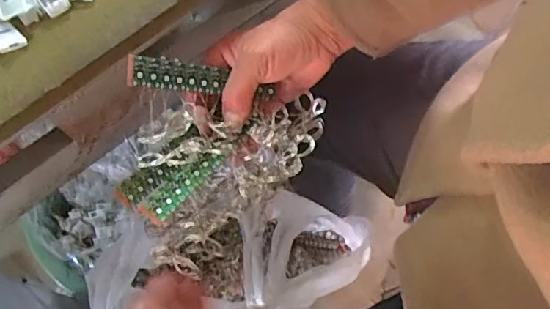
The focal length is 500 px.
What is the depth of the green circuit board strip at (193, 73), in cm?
38.1
